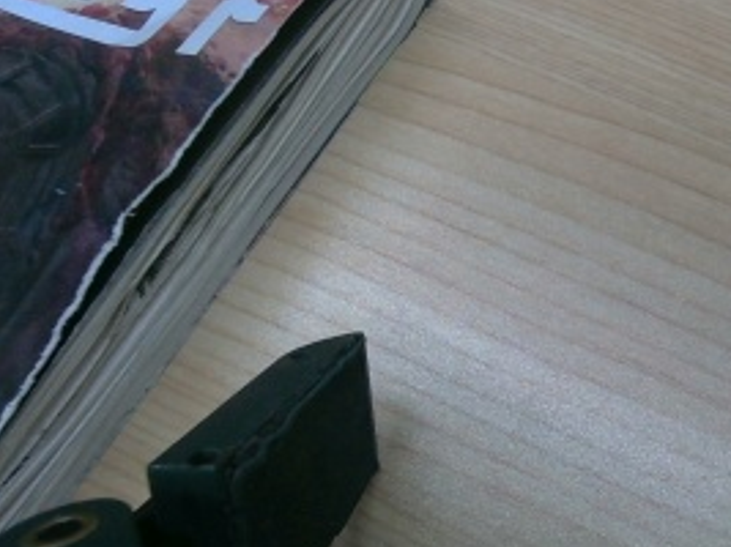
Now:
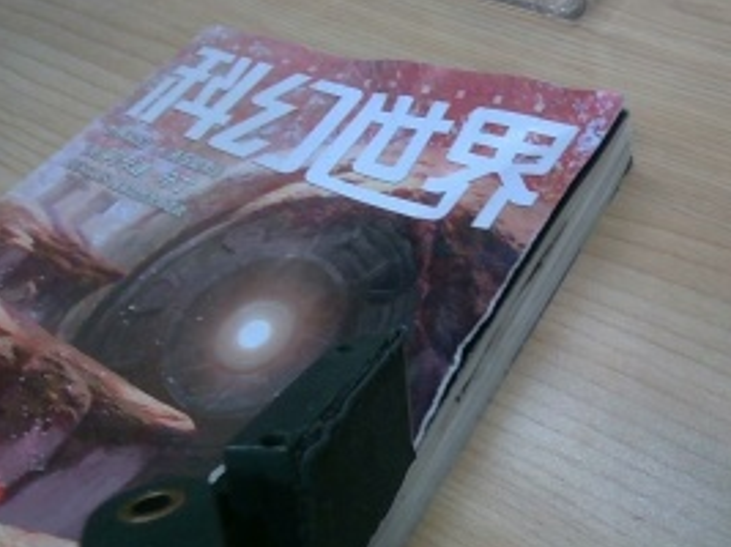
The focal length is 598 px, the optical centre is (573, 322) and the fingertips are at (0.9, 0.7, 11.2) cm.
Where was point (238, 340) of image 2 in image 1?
out of view
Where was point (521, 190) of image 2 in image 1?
[249, 3]
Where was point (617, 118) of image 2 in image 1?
out of view
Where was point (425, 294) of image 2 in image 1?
[98, 145]
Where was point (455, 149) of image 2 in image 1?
out of view
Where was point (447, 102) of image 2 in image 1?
out of view
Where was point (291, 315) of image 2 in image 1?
out of view
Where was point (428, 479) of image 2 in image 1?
[103, 399]
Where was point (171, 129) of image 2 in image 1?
out of view
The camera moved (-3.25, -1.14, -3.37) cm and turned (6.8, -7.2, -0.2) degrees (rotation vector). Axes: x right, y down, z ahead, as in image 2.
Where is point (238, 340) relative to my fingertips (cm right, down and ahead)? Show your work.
In image 1: out of view, so can't triangulate
Depth by eye ≈ 15.8 cm
Right of the camera = (x - centre x) × depth / focal length = (238 - 573) × 15.8 / 598 = -8.9 cm
Down from the camera = (y - centre y) × depth / focal length = (340 - 322) × 15.8 / 598 = 0.5 cm
Offset = (right, down, depth) - fingertips = (-8.9, 0.5, 15.8) - (0.9, 0.7, 11.2) = (-9.8, -0.2, 4.6) cm
If I closed now, would that point be between the fingertips? no
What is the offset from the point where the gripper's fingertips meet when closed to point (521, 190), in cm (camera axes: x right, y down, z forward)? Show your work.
In image 1: (249, 3)
Lens distortion: small
Without the rotation = (249, 3) rotated by (-6.8, 7.2, 0.2) degrees = (355, 103)
Disparity in x = 355 - 521 = -166 px
Pixels from centre = 355 - 573 = -218 px
Depth = (focal length × move right - pixels from centre × move ahead) / disparity = (598 × (-3.25) - (-218) × (-3.37)) / (-166) = (-1943.5 - 734.66) / (-166) = -2678.16 / (-166) = 16.1 cm
Right of the camera = (x - centre x) × depth / focal length = (521 - 573) × 16.1 / 598 = -1.4 cm
Down from the camera = (y - centre y) × depth / focal length = (190 - 322) × 16.1 / 598 = -3.6 cm
Offset = (right, down, depth) - fingertips = (-1.4, -3.6, 16.1) - (0.9, 0.7, 11.2) = (-2.3, -4.3, 4.9) cm
If I closed now, would that point be between the fingertips? no
